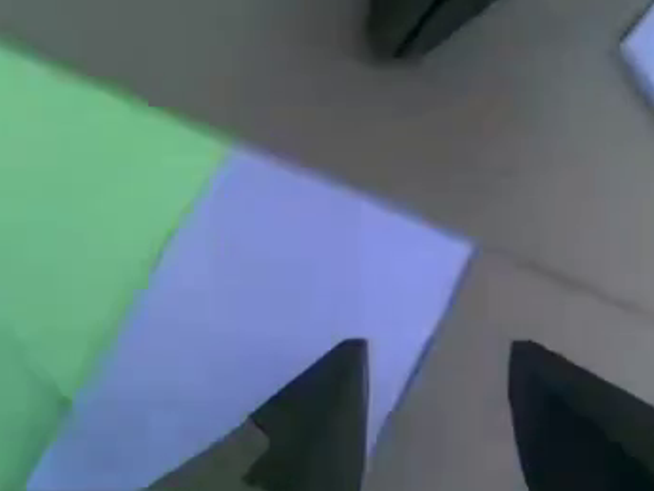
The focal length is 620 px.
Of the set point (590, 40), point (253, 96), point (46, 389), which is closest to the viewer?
point (46, 389)

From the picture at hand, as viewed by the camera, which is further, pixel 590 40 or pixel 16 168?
pixel 590 40

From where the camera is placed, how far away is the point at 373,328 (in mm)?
151

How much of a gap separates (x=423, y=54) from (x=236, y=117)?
0.061 metres

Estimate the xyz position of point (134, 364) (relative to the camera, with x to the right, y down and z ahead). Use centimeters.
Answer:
(-3.9, 2.4, 12.8)

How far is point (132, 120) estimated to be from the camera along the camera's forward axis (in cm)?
14.0

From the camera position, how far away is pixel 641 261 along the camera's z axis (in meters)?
0.192

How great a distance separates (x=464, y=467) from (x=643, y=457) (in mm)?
96

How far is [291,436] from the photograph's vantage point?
67 millimetres

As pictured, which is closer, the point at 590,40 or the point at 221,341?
the point at 221,341

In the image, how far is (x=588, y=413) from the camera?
7.1 centimetres

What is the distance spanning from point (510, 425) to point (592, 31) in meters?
0.137

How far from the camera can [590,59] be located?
203 mm

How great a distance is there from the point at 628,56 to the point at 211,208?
6.20 inches

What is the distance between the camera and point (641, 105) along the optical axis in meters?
0.209

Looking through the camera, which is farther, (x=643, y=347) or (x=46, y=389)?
(x=643, y=347)

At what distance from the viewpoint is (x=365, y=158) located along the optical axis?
0.530ft

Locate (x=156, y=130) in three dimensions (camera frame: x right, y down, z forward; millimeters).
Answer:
(-37, -25, 142)

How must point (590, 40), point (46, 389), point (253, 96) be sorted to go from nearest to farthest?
point (46, 389), point (253, 96), point (590, 40)

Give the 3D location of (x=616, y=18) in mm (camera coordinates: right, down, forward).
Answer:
(103, -81, 212)

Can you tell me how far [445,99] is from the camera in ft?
0.577

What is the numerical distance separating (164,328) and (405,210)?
6.8cm

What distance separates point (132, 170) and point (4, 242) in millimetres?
28
